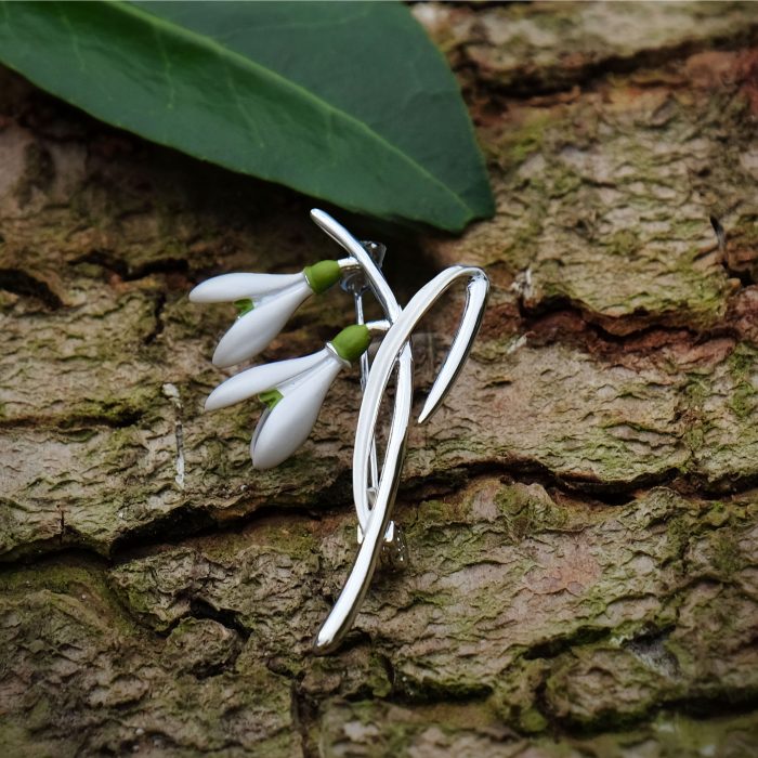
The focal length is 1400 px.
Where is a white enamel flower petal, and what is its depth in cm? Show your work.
Position in the image: (260, 380)
Edges: (206, 402), (327, 352)
Size in pixels = √((327 − 206)² + (402 − 352)²) = 131 px
Physical size ≈ 1.4 cm
Depth = focal length × physical size ÷ size in pixels = 1400 × 1.4 ÷ 131 = 15.0 cm
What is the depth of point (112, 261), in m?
0.166
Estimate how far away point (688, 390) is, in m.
0.152
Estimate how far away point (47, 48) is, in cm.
16.6
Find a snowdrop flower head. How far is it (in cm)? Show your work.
Position in the image: (290, 393)
Edges: (251, 443), (366, 328)
Size in pixels = √((366 − 251)² + (443 − 328)²) = 163 px
Physical size ≈ 1.7 cm
Depth = focal length × physical size ÷ size in pixels = 1400 × 1.7 ÷ 163 = 14.6 cm
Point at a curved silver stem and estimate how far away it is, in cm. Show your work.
Position in the image: (399, 432)
Edges: (321, 650), (454, 266)
Size in pixels = √((454 − 321)² + (650 − 266)²) = 406 px
Physical size ≈ 4.1 cm
Depth = focal length × physical size ÷ size in pixels = 1400 × 4.1 ÷ 406 = 14.1 cm
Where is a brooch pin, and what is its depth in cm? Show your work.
Position in the image: (323, 366)
Edges: (319, 210), (339, 642)
Size in pixels = √((339 − 319)² + (642 − 210)²) = 432 px
Physical size ≈ 4.5 cm
Depth = focal length × physical size ÷ size in pixels = 1400 × 4.5 ÷ 432 = 14.6 cm
